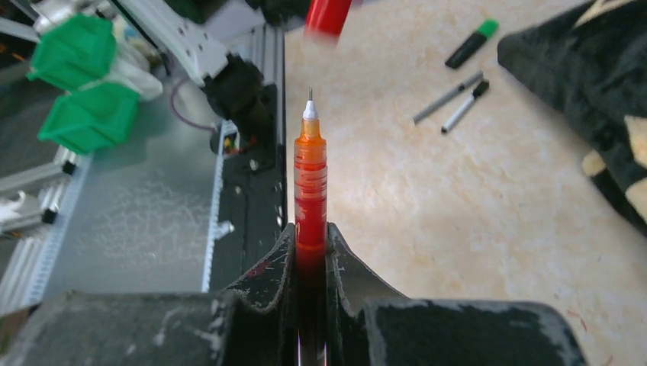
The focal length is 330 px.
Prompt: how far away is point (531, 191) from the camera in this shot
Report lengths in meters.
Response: 0.403 m or so.

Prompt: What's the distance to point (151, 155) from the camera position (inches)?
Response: Around 26.3 in.

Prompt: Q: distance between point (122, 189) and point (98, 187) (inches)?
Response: Close to 2.9 in.

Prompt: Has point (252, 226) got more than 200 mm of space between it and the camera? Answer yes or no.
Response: yes

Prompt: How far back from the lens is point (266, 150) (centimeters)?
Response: 56.9 cm, roughly.

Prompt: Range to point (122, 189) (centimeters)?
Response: Looks like 64.6 cm.

